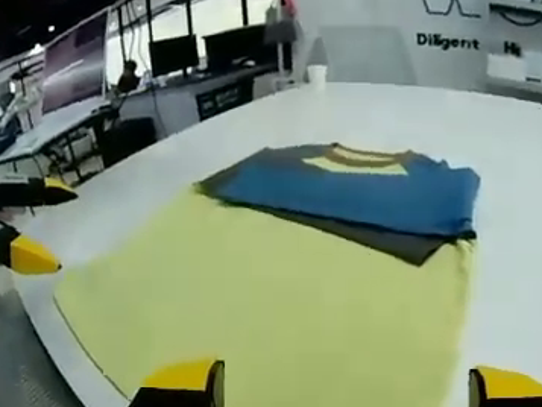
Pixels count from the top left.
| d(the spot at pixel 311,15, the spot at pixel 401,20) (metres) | 0.76 |
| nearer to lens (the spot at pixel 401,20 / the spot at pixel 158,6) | spot at pixel 401,20 |
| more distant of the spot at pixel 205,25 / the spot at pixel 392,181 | spot at pixel 205,25 |
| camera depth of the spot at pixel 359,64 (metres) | 1.25 |
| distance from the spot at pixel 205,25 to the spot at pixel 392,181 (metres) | 4.46 |
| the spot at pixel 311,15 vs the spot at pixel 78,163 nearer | spot at pixel 311,15 |
